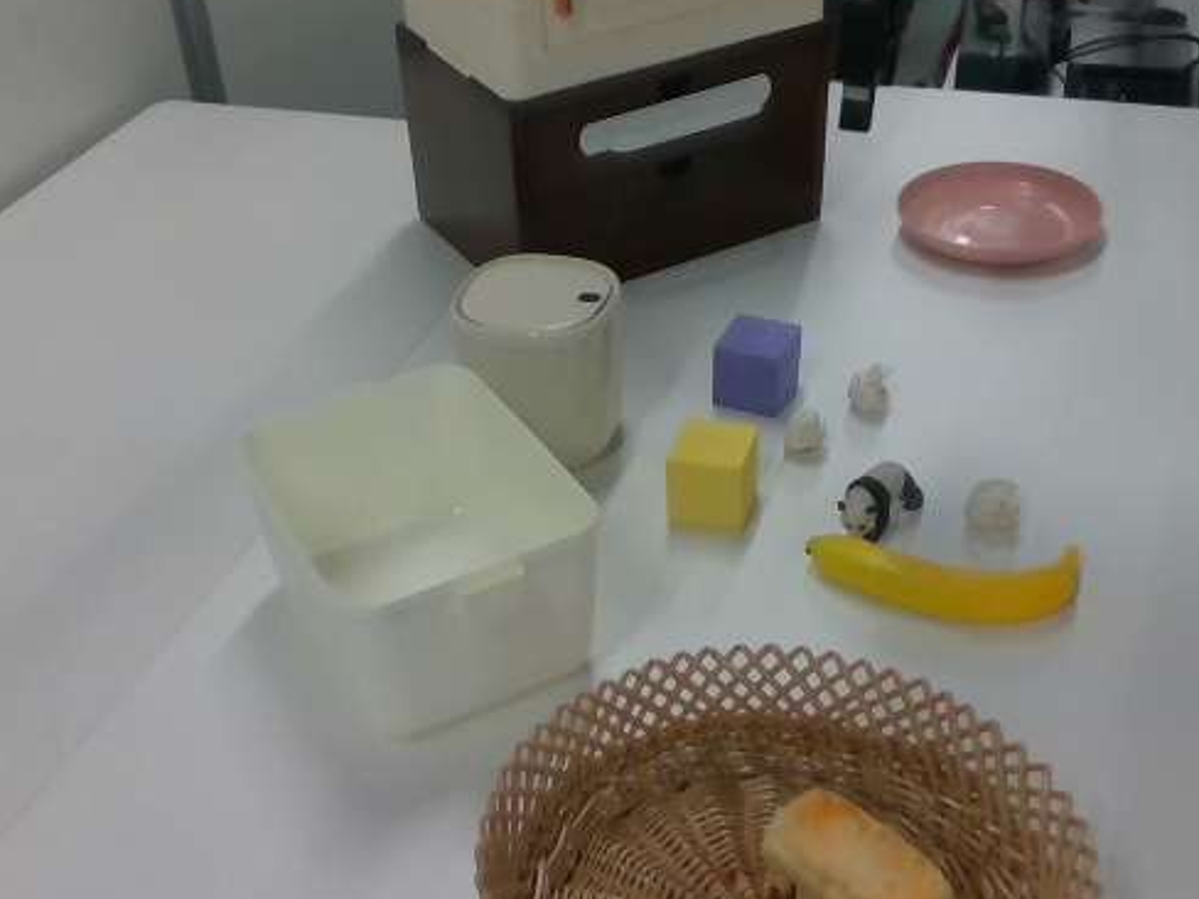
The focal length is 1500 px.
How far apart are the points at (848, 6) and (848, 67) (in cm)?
4.2
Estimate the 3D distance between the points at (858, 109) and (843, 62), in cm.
4.5
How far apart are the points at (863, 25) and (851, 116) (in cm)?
7.4
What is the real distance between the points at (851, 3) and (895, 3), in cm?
5.0
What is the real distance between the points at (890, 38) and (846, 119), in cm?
6.0
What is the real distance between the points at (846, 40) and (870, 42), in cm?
1.6
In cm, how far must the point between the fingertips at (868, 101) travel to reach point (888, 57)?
4.2
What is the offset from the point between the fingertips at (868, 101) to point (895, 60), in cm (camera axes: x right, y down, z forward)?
2.2, -3.3, 1.3
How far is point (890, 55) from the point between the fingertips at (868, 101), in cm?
4.3
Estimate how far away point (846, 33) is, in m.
0.959
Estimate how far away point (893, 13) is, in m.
0.980
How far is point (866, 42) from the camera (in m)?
0.958
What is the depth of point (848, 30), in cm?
95.7
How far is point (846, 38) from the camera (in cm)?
96.1
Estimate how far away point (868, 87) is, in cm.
99.4
